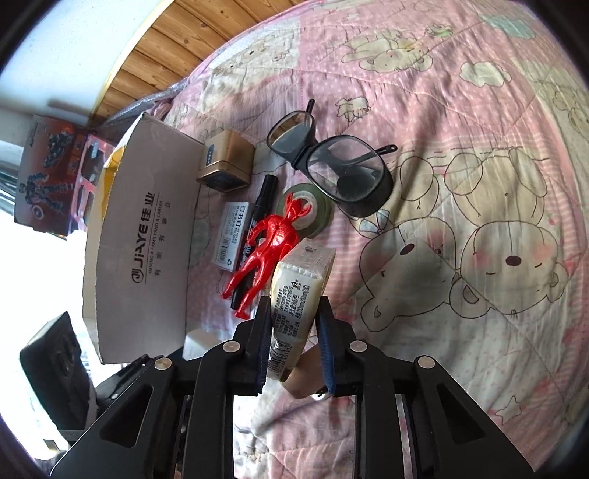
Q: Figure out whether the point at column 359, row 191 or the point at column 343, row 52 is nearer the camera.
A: point at column 359, row 191
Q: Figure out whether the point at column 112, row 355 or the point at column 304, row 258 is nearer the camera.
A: point at column 304, row 258
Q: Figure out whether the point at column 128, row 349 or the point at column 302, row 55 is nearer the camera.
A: point at column 128, row 349
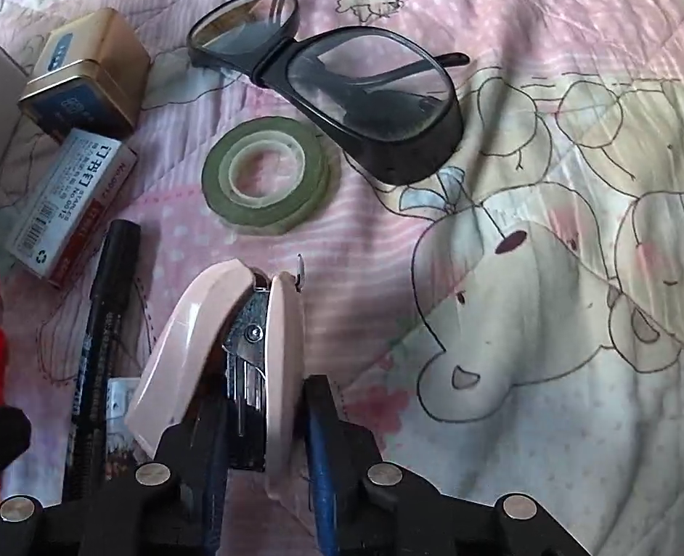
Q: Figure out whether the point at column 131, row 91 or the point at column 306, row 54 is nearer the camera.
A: point at column 306, row 54
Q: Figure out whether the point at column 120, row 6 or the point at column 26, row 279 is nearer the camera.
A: point at column 26, row 279
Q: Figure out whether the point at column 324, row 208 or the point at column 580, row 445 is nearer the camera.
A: point at column 580, row 445
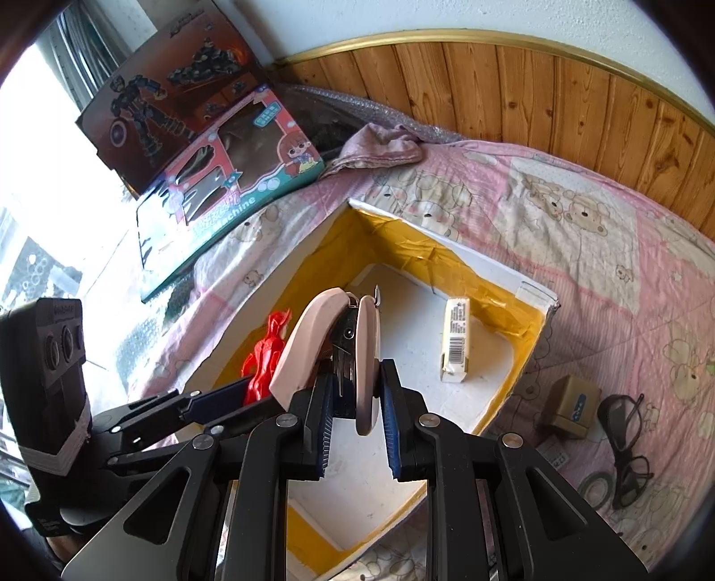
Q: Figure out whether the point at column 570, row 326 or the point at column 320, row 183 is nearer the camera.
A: point at column 570, row 326
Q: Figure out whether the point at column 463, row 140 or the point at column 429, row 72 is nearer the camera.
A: point at column 429, row 72
